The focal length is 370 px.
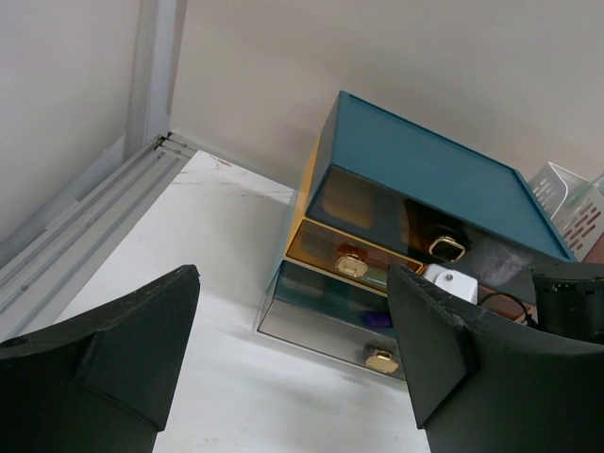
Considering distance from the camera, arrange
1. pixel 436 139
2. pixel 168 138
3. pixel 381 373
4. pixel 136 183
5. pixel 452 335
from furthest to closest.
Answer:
pixel 168 138 → pixel 136 183 → pixel 436 139 → pixel 381 373 → pixel 452 335

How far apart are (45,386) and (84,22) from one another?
58.0cm

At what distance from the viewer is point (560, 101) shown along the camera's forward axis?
1.966 ft

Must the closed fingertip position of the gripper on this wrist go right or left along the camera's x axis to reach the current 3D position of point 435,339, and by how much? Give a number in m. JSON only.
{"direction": "right", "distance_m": 0.039}

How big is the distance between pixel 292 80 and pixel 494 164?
1.209 feet

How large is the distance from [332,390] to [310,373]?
0.03 metres

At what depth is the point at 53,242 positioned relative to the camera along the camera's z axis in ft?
1.60

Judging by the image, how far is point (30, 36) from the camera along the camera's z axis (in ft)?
1.33

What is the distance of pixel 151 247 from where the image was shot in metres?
0.51

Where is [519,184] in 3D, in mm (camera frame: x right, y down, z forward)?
(332, -73, 566)

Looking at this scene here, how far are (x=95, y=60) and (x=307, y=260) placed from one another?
0.44 metres

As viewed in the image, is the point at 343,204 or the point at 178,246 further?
the point at 178,246

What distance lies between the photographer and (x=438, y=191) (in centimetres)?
43.6

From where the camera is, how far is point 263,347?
46.7 centimetres

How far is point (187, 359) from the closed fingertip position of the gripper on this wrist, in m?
0.33

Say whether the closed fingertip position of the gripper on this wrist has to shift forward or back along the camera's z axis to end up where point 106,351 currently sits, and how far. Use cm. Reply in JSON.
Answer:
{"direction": "back", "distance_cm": 6.9}

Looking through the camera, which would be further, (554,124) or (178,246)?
(554,124)

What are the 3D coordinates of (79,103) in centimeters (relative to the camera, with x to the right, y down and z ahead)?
(-34.1, -19.5, 55.4)

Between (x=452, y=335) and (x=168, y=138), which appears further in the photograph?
(x=168, y=138)

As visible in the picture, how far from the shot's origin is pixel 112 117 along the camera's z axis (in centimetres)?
68.0

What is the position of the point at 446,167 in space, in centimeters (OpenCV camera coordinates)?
(19.3, -8.7, 49.8)

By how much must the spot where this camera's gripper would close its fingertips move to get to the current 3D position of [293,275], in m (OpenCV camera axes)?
(-0.012, 0.050, 0.416)

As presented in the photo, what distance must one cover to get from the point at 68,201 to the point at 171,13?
0.37 m

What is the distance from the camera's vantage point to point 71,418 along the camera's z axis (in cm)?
6.9

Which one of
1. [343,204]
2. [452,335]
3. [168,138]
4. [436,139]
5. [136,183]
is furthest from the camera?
[168,138]

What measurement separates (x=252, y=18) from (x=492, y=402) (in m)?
0.66

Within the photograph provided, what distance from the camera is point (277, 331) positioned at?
19.33 inches
